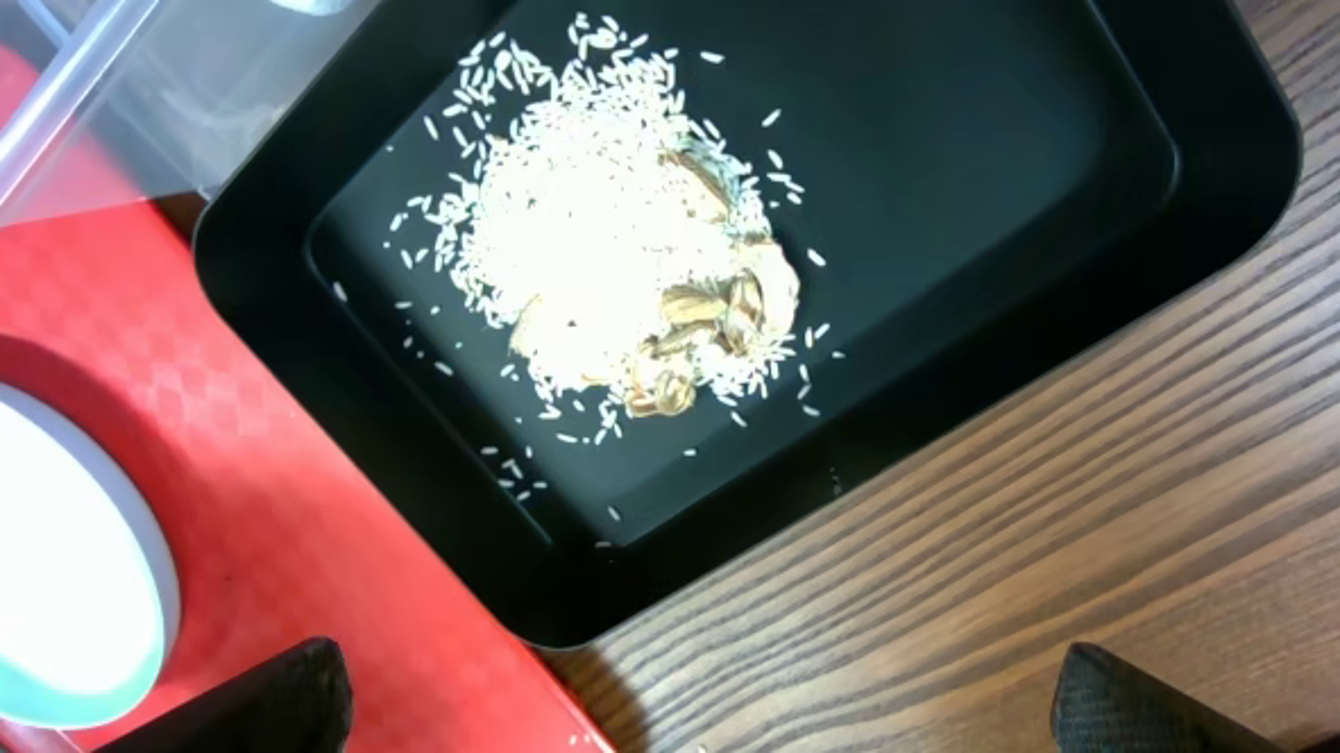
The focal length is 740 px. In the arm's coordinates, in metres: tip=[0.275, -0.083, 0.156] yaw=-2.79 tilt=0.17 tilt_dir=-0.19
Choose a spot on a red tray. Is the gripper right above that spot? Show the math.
Red tray: pixel (302, 559)
Going straight down, the gripper lands at: (772, 350)
Error right in the picture ≈ -0.199 m
Error up in the picture ≈ -0.105 m
Picture right, in the arm's axes = (cos(yaw), sin(yaw)) = (cos(-2.79), sin(-2.79)) = (-0.939, -0.344)
Picture up, in the arm's axes = (-sin(yaw), cos(yaw)) = (0.344, -0.939)
Move = error right × picture right + error up × picture up = -0.199 × (-0.939, -0.344) + (-0.105) × (0.344, -0.939) = (0.151, 0.167) m
Target = tip + move = (0.275, -0.083) + (0.151, 0.167) = (0.426, 0.084) m
Distance to move = √(0.151² + 0.167²) = 0.225 m
Lined up (within 0.02 m)? 0.225 ≥ 0.02, so no
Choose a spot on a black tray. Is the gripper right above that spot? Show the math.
Black tray: pixel (1041, 146)
Going straight down, the gripper lands at: (772, 350)
Error right in the picture ≈ 0.076 m
Error up in the picture ≈ 0.065 m
Picture right, in the arm's axes = (cos(yaw), sin(yaw)) = (cos(-2.79), sin(-2.79)) = (-0.939, -0.344)
Picture up, in the arm's axes = (-sin(yaw), cos(yaw)) = (0.344, -0.939)
Move = error right × picture right + error up × picture up = 0.076 × (-0.939, -0.344) + 0.065 × (0.344, -0.939) = (-0.049, -0.087) m
Target = tip + move = (0.275, -0.083) + (-0.049, -0.087) = (0.226, -0.170) m
Distance to move = √((-0.049)² + (-0.087)²) = 0.100 m
Lined up (within 0.02 m)? 0.100 ≥ 0.02, so no
